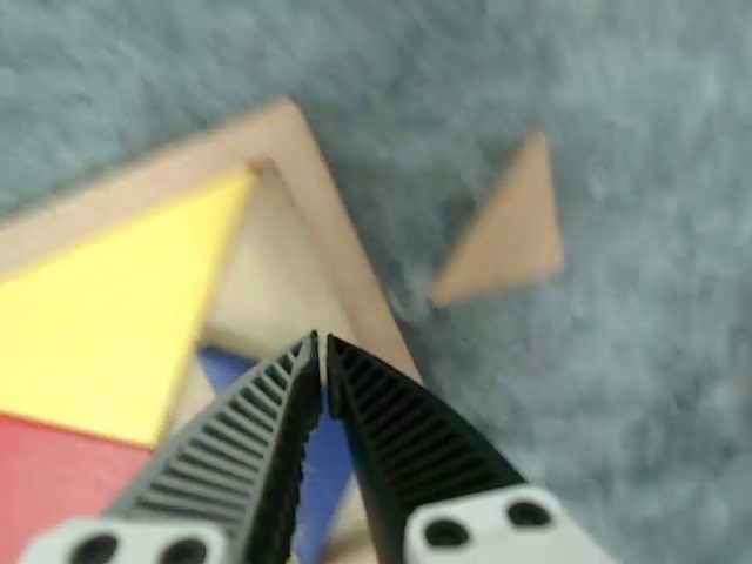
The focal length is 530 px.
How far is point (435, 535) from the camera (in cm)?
7.2
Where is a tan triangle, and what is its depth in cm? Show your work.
Position in the image: (507, 235)
Endpoints: (478, 211), (561, 265)
Span in pixels = √((561 − 478)² + (265 − 211)²) = 99 px
Real span ≈ 2.5 cm
Distance = focal length × real span / span in pixels = 530 × 2.5 / 99 = 13.4 cm
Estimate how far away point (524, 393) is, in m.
0.15
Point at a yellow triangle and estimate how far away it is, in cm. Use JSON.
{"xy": [107, 319], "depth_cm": 12.4}
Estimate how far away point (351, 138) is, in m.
0.13
